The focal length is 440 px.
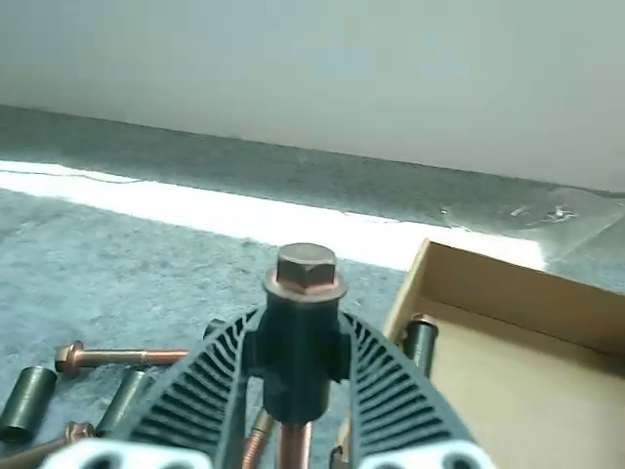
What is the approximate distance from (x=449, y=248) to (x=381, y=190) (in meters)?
0.166

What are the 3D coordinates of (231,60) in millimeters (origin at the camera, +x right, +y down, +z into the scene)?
(-94, -179, 452)

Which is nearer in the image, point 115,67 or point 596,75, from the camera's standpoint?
point 596,75

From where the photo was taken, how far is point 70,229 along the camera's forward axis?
362mm

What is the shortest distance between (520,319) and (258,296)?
17.8 centimetres

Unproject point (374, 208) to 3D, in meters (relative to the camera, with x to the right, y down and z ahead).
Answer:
(0.047, -0.025, 0.411)

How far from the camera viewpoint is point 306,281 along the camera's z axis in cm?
10.6

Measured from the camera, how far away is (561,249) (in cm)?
36.6

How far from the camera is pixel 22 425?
215 mm

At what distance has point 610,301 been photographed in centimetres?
26.2

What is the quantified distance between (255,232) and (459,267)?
0.171 m

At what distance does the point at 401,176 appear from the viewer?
464mm

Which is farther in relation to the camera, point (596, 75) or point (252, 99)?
point (252, 99)

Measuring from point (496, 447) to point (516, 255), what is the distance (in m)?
0.176

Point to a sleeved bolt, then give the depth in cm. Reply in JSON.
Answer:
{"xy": [304, 292], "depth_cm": 10.7}

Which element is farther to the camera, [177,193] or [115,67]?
[115,67]

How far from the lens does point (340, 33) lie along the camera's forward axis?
416mm

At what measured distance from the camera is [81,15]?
1.502 feet
